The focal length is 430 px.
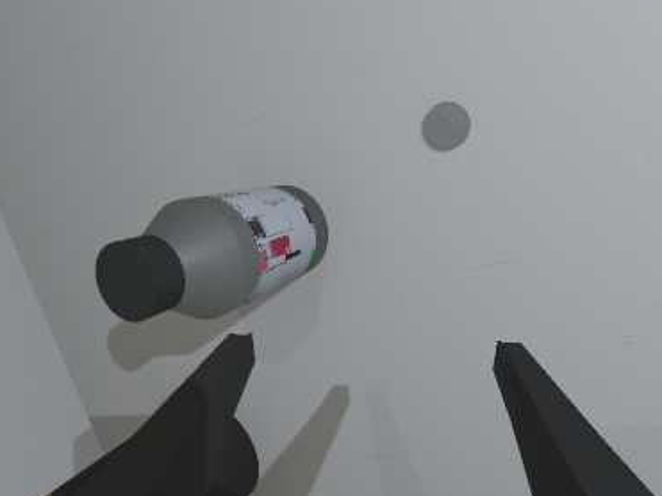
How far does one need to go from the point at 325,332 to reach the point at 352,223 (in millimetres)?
69

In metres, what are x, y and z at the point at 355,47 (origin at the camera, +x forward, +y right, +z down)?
(0.215, 0.013, -0.099)

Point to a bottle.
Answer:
(213, 254)

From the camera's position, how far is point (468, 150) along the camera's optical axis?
201 millimetres

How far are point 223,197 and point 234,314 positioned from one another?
0.11 metres

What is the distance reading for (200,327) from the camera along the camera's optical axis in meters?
0.30

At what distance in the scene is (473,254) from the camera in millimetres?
210

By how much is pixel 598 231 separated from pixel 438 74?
102 mm

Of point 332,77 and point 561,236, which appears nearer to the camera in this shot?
point 561,236

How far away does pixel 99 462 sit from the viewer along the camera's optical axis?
26.2 centimetres

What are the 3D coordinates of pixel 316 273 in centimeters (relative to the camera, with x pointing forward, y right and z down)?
(25.3, -0.8, 1.5)

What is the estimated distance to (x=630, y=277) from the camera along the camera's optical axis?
181 mm

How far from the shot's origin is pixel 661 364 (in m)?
0.18

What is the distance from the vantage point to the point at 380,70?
21.2 centimetres

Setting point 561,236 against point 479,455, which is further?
point 479,455

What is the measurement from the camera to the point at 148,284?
0.16m

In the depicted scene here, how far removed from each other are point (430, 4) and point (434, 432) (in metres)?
0.22

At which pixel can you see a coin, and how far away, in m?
(446, 125), 0.201 m
